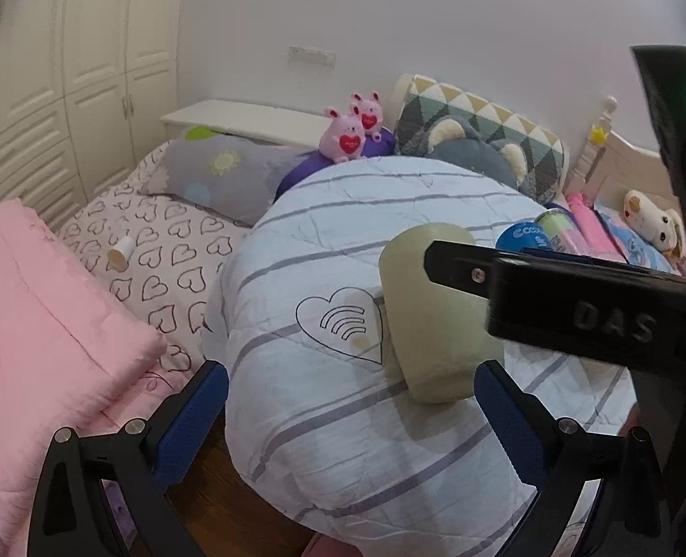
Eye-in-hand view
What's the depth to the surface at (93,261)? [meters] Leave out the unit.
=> 0.680
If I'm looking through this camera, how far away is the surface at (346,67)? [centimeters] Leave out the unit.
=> 106.9
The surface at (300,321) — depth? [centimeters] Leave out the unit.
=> 20.5
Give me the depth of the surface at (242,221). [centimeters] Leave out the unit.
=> 90.2
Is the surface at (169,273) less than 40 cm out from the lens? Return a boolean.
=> False
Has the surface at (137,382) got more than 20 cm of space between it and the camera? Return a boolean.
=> True
